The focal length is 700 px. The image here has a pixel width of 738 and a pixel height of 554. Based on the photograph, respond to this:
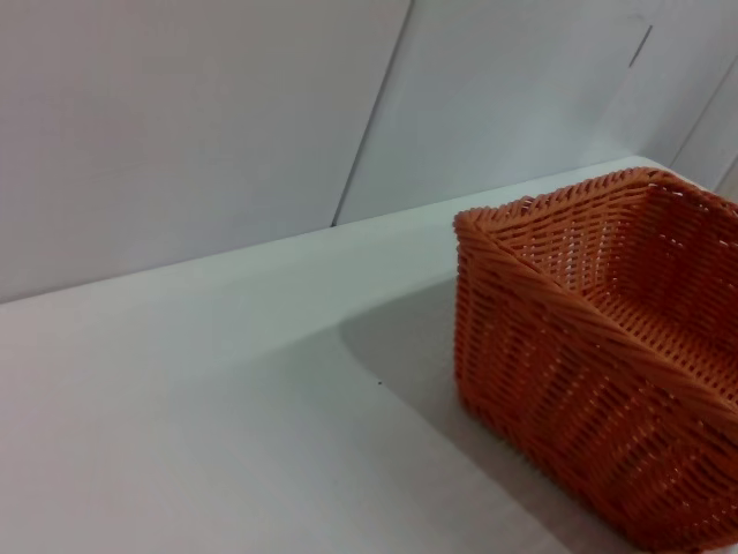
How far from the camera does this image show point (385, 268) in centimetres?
47.7

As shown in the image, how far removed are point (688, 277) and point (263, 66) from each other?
13.77 inches

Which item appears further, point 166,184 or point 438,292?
point 438,292

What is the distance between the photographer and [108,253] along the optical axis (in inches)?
14.19

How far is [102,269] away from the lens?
1.195 ft

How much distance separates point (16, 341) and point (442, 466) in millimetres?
206

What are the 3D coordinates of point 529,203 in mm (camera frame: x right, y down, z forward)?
(99, -45, 412)

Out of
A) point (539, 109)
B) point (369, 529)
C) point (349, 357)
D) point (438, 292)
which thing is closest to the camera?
point (369, 529)

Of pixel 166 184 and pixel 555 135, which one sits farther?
pixel 555 135

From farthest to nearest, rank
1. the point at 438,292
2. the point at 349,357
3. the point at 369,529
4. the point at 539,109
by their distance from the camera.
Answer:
the point at 539,109 > the point at 438,292 > the point at 349,357 > the point at 369,529

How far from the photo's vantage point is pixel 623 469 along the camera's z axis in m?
0.317

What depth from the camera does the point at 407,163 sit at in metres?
0.509

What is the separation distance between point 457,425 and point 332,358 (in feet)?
0.247

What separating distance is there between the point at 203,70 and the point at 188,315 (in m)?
0.125

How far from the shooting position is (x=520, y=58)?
0.522 metres

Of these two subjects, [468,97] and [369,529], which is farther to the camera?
[468,97]

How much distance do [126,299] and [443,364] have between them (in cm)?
18.0

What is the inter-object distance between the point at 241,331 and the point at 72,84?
0.147 metres

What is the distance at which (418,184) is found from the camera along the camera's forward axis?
1.768ft

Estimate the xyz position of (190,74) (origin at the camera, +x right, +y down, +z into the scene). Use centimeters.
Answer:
(-7.8, -9.5, 32.5)

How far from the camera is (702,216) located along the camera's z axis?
503 millimetres

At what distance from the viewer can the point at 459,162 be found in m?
0.563

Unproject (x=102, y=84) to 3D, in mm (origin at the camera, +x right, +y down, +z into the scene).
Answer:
(-109, -82, 297)
